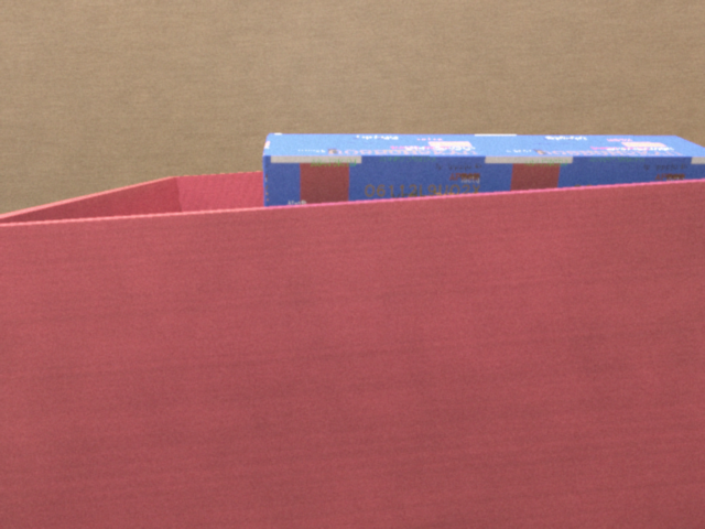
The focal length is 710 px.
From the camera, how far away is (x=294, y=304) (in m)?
0.24

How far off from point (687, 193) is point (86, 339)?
0.21m

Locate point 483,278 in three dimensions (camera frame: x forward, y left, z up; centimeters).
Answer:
(24.2, -4.4, -0.5)

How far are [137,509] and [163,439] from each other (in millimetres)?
28

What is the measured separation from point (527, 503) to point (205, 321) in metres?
0.13

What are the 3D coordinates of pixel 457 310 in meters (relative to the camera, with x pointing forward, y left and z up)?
(0.243, -0.036, -0.016)

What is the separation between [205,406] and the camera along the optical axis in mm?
243

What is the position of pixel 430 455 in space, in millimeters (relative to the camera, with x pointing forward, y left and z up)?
(251, -27, -68)

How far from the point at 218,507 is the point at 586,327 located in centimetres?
14.3

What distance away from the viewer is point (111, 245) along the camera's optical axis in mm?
232

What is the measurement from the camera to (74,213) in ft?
1.13

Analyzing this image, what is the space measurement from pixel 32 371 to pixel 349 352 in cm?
10.6

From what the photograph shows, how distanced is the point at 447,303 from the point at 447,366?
2.2 cm

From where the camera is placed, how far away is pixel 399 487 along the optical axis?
9.94 inches

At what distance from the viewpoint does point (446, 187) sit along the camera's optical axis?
25.8 cm

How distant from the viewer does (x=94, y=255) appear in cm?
23.2

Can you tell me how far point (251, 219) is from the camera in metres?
0.23

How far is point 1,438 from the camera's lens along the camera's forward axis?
0.789 feet

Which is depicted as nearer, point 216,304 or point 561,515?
point 216,304
